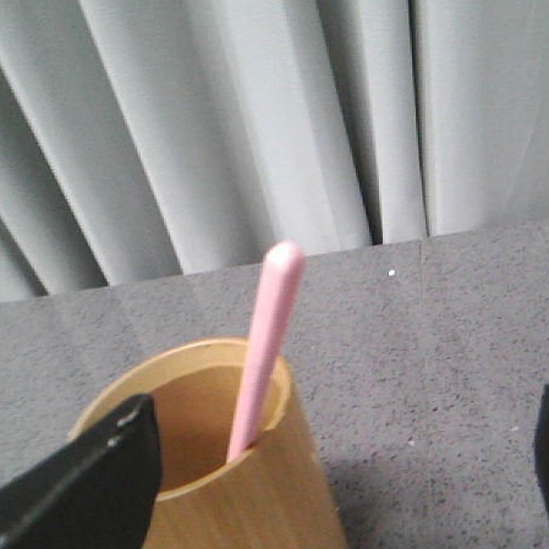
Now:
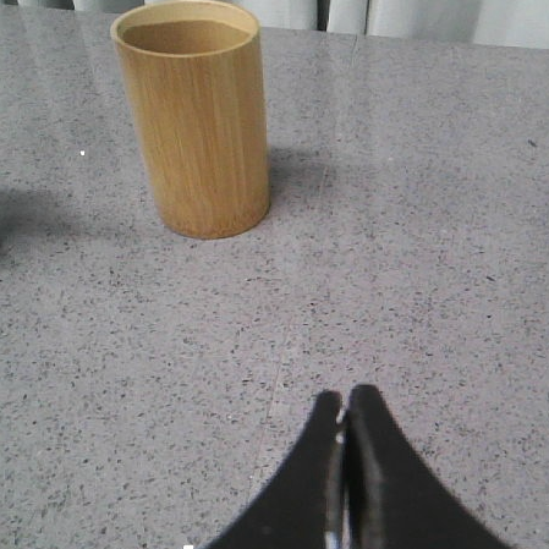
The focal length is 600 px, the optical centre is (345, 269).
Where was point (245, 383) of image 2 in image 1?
out of view
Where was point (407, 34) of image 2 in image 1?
[479, 224]
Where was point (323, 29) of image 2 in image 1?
[379, 243]
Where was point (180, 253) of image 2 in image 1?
out of view
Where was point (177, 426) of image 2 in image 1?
out of view
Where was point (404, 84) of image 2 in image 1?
[496, 297]
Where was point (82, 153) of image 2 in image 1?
hidden
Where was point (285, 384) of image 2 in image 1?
out of view
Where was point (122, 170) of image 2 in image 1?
hidden
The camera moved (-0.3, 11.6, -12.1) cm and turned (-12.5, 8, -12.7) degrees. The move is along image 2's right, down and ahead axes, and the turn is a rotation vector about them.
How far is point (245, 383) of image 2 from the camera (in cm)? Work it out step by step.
Same point in image 1: out of view, so can't triangulate
Estimated depth ≈ 32.4 cm
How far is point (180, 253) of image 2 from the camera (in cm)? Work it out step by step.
Same point in image 1: out of view, so can't triangulate
Estimated depth ≈ 39.3 cm
